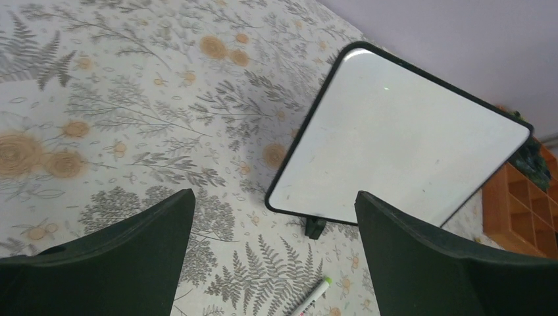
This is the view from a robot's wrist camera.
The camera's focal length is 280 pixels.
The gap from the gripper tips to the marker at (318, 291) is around 25.2 cm.
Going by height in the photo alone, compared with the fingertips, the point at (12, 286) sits lower.
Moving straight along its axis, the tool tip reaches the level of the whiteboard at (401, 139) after 14.1 cm.
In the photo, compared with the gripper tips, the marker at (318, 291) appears lower.
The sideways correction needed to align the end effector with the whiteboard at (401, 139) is 13.8 cm right.
